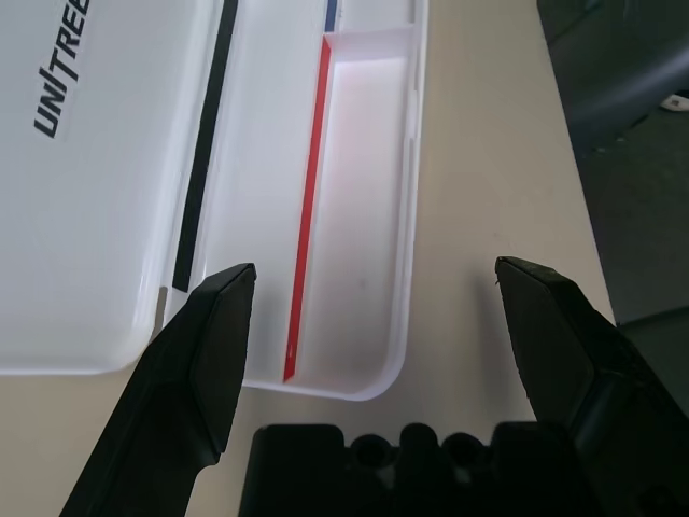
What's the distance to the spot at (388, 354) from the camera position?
Depth: 6.0 inches.
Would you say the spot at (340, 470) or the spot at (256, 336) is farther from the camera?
The spot at (256, 336) lies farther out.
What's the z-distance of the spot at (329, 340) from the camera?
Somewhere near 6.1 inches.
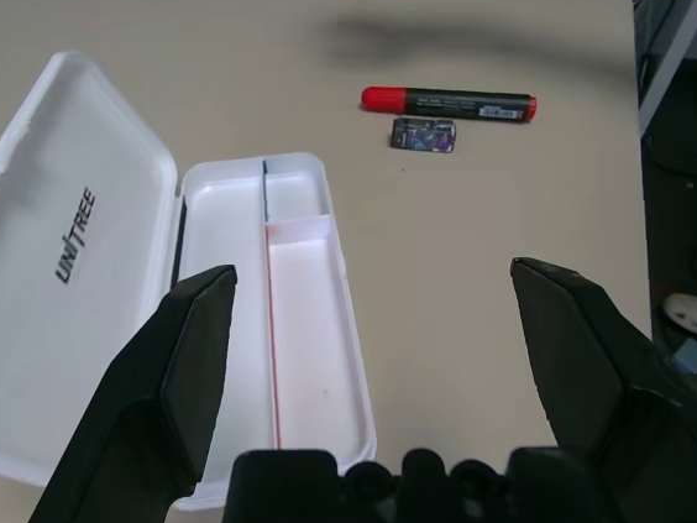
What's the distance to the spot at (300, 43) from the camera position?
Depth: 17.4 inches.
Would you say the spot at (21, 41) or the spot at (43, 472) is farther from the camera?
The spot at (21, 41) lies farther out.
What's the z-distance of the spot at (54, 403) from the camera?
Somewhere near 6.0 inches.
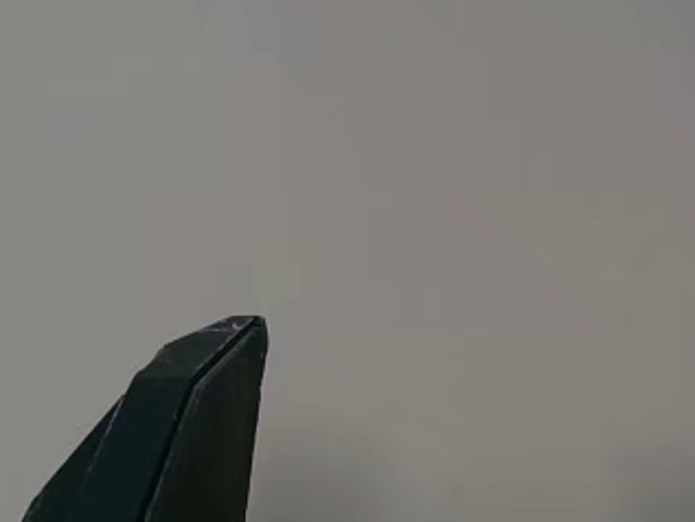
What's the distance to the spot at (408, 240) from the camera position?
Depth: 8.3 inches.
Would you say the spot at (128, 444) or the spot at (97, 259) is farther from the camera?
The spot at (97, 259) lies farther out.
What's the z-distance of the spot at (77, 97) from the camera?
Somewhere near 9.3 inches.
